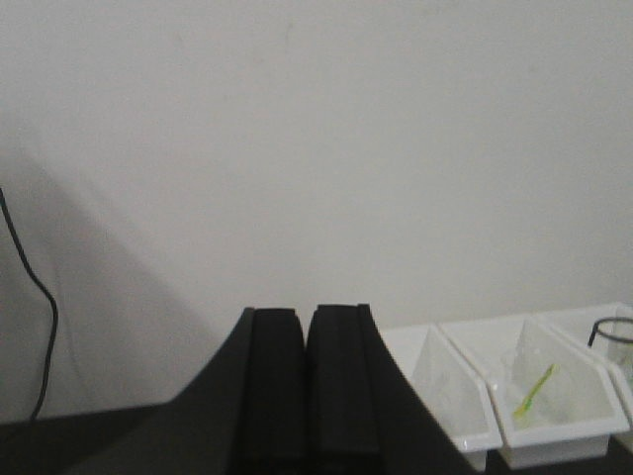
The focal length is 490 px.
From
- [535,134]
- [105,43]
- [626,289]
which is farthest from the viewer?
[626,289]

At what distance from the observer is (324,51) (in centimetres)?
76.9

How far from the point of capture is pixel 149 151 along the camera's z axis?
0.773 meters

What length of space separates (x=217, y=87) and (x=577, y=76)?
589 mm

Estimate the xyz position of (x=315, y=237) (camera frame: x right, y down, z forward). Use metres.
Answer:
(0.020, 0.034, 0.818)

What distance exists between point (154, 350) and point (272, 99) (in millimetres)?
463

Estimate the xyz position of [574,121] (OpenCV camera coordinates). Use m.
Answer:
(0.453, -0.160, 0.822)

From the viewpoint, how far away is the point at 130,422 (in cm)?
79.7

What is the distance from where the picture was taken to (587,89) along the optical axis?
816 mm

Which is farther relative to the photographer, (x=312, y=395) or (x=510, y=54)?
(x=510, y=54)

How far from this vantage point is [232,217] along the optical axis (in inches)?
31.51

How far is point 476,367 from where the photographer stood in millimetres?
649

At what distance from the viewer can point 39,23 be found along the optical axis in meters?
0.731

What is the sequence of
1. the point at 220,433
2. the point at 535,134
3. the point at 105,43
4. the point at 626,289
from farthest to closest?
1. the point at 626,289
2. the point at 535,134
3. the point at 105,43
4. the point at 220,433

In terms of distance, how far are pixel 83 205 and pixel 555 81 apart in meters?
0.789

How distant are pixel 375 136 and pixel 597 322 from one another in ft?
1.415

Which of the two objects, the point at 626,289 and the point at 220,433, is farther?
the point at 626,289

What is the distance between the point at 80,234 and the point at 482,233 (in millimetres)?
664

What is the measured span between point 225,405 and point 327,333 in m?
0.028

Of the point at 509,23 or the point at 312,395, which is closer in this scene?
the point at 312,395

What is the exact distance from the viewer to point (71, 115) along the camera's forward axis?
2.475 feet

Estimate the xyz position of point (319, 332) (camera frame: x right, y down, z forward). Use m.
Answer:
(0.003, 0.024, 0.100)

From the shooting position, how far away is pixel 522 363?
779 millimetres
